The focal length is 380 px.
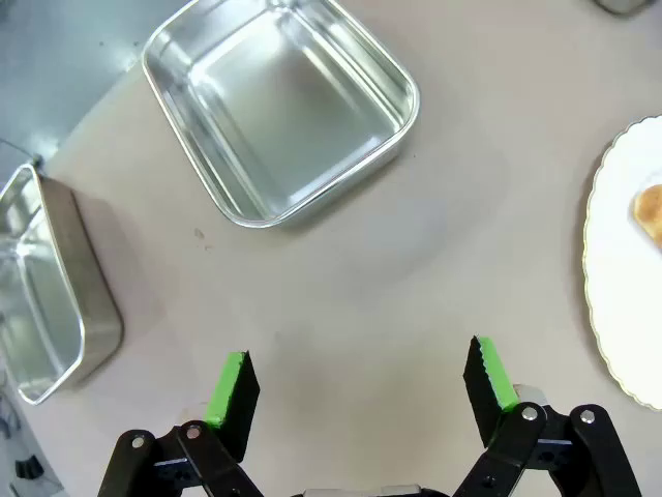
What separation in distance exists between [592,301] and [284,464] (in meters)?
0.235

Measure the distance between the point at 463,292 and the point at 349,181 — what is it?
10.0 cm

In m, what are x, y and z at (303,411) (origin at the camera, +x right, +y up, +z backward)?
(-0.019, -0.106, -0.238)

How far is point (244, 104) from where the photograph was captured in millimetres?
260

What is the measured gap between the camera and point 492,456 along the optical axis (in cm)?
7.5

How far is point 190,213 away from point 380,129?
0.148 metres

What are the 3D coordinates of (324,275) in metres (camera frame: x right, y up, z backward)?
(-0.004, -0.014, -0.243)

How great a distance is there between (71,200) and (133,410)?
19.0 cm

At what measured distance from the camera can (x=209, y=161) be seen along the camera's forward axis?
0.215m

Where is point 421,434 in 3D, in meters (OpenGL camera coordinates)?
(0.060, -0.119, -0.223)

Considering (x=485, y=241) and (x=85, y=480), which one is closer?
(x=485, y=241)

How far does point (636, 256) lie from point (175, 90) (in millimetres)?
346

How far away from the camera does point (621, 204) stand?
0.652 feet

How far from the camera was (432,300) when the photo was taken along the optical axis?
0.753 ft

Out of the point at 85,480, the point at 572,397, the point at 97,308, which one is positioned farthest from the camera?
the point at 85,480

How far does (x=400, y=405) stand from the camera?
0.746 feet

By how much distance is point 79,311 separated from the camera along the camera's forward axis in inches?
8.41

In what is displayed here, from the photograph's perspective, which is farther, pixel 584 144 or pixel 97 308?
pixel 97 308

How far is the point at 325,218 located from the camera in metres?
0.245

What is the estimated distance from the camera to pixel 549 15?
0.226 metres

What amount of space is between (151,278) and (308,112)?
0.170 metres

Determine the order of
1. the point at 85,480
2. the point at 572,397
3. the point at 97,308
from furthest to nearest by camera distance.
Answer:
the point at 85,480, the point at 97,308, the point at 572,397
